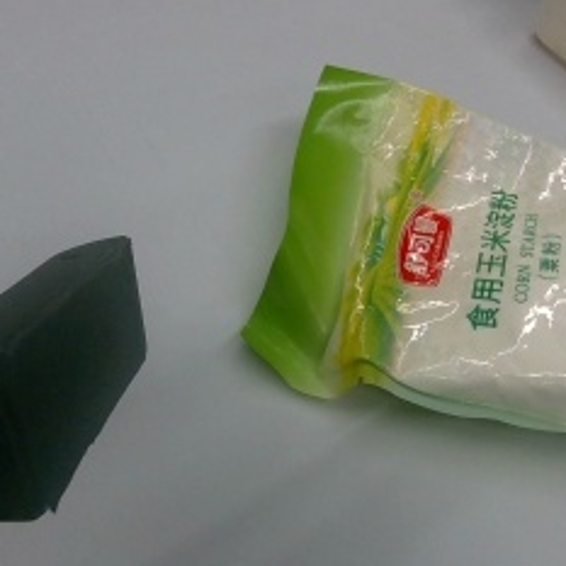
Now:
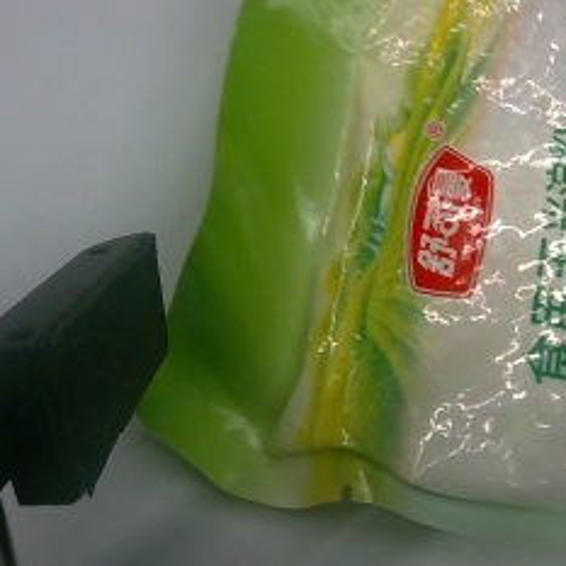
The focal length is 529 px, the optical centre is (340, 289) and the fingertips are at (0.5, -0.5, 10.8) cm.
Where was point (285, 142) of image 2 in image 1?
[326, 202]
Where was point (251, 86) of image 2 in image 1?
[307, 174]
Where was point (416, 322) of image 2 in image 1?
[401, 298]
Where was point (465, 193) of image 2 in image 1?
[434, 229]
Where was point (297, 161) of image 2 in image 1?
[333, 212]
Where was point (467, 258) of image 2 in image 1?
[434, 264]
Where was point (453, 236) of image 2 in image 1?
[426, 253]
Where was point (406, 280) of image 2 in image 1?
[396, 276]
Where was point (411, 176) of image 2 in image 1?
[401, 220]
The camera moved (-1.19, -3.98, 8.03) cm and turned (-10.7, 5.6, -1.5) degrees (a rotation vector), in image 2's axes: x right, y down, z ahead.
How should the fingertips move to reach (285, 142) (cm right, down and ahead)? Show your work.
In image 1: (326, 202)
Lens distortion: small
Corrected for the turn = (326, 202) rotated by (10.7, -5.6, 1.5) degrees = (276, 94)
Parallax in y = 94 - 142 = -48 px
Pixels from centre = 94 - 289 = -195 px
Depth = (focal length · move down - pixels from centre · move ahead) / parallax = (529 · (-3.98) - (-195) · 8.03) / (-48) = (-2105.42 - (-1565.85)) / (-48) = -539.57 / (-48) = 11.2 cm
Right of the camera = (x - centre x) · depth / focal length = (285 - 340) · 11.2 / 529 = -1.2 cm
Down from the camera = (y - centre y) · depth / focal length = (142 - 289) · 11.2 / 529 = -3.1 cm
From the fingertips = (right, down, depth) - fingertips = (-1.2, -3.1, 11.2) - (0.5, -0.5, 10.8) = (-1.7, -2.6, 0.4) cm
Between the fingers? no
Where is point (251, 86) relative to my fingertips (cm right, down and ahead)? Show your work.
In image 1: (307, 174)
Lens distortion: small
Corrected for the turn = (307, 174) rotated by (10.7, -5.6, 1.5) degrees = (255, 61)
Parallax in y = 61 - 86 = -25 px
Pixels from centre = 61 - 289 = -228 px
Depth = (focal length · move down - pixels from centre · move ahead) / parallax = (529 · (-3.98) - (-228) · 8.03) / (-25) = (-2105.42 - (-1830.84)) / (-25) = -274.58 / (-25) = 11.0 cm
Right of the camera = (x - centre x) · depth / focal length = (251 - 340) · 11.0 / 529 = -1.9 cm
Down from the camera = (y - centre y) · depth / focal length = (86 - 289) · 11.0 / 529 = -4.2 cm
From the fingertips = (right, down, depth) - fingertips = (-1.9, -4.2, 11.0) - (0.5, -0.5, 10.8) = (-2.4, -3.7, 0.2) cm
Between the fingers? no
